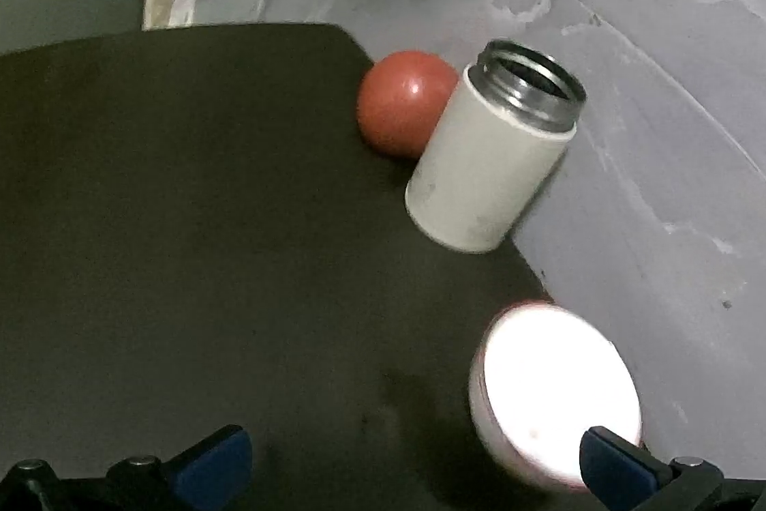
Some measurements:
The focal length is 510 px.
**Check whether the white canister measures more than 10 centimetres from side to side. Answer yes or no.**
no

**Which is closer: the red ball, the dark tabletop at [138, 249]?**
the dark tabletop

**How long would a straight line from the bowl at [553, 396] to the dark tabletop be? Say it as you would aloud.**
twenty centimetres

